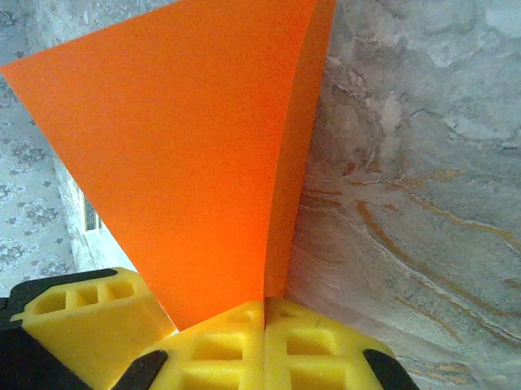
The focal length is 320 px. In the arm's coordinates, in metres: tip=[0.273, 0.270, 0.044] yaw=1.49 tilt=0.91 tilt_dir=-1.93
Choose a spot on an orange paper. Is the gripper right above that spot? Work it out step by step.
Orange paper: pixel (176, 111)
Where the gripper would land: (329, 283)
Gap right in the picture ≈ -0.030 m
Gap up in the picture ≈ 0.059 m
Picture right, in the arm's axes = (cos(yaw), sin(yaw)) = (cos(1.49), sin(1.49)) = (0.081, 0.997)
Picture up, in the arm's axes = (-sin(yaw), cos(yaw)) = (-0.997, 0.081)
Move = gap right × picture right + gap up × picture up = -0.030 × (0.081, 0.997) + 0.059 × (-0.997, 0.081) = (-0.061, -0.025) m
New position = tip + move = (0.273, 0.270) + (-0.061, -0.025) = (0.212, 0.245) m
Distance to move = √((-0.061)² + (-0.025)²) = 0.066 m
Lined up (within 0.02 m)? 0.066 ≥ 0.02, so no
